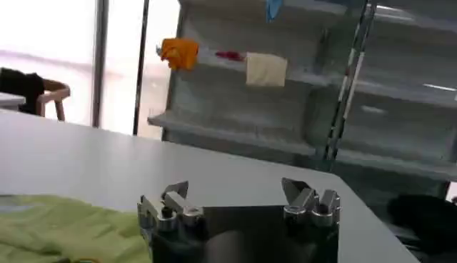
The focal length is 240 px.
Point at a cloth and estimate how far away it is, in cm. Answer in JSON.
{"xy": [267, 66], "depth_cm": 115.9}
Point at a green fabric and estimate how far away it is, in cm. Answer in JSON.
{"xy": [54, 229], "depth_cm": 29.3}
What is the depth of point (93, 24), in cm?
180.9
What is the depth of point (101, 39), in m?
1.804
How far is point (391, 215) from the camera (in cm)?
134.6
